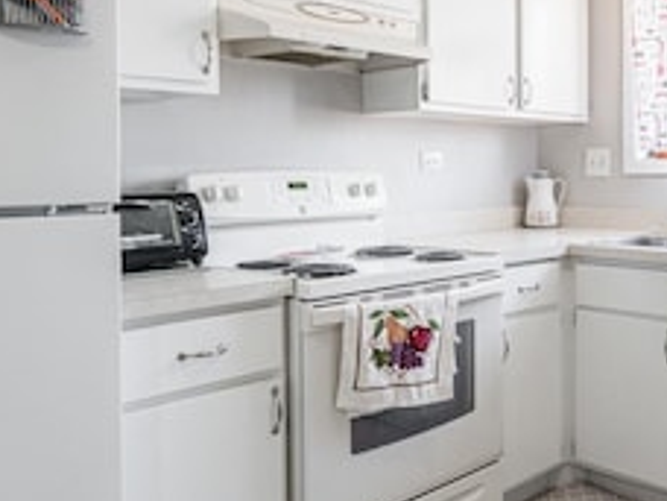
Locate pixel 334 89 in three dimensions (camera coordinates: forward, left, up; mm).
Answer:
(3005, -28, 614)

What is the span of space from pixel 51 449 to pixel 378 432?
0.96 meters

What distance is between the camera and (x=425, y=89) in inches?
114

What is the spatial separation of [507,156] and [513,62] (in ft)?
1.94

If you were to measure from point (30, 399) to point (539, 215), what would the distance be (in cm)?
257

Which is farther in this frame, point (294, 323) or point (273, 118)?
point (273, 118)

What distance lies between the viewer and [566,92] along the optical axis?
3.44m

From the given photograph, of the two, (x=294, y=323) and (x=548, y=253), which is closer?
(x=294, y=323)

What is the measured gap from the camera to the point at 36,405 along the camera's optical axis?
1.58 meters

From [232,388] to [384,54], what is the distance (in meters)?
1.19

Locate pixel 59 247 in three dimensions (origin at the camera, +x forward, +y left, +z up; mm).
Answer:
(1570, 468, 15)

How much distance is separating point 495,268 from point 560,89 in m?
1.25

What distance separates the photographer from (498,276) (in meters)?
2.59

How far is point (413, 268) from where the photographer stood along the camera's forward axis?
7.90 feet

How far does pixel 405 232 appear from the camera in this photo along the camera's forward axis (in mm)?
3254

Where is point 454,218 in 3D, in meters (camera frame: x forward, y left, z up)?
(3.45, -0.55, 0.15)

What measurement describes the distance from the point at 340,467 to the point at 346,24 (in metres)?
1.31

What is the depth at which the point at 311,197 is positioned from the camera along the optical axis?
290 centimetres

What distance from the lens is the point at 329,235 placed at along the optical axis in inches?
118

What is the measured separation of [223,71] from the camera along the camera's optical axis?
273cm
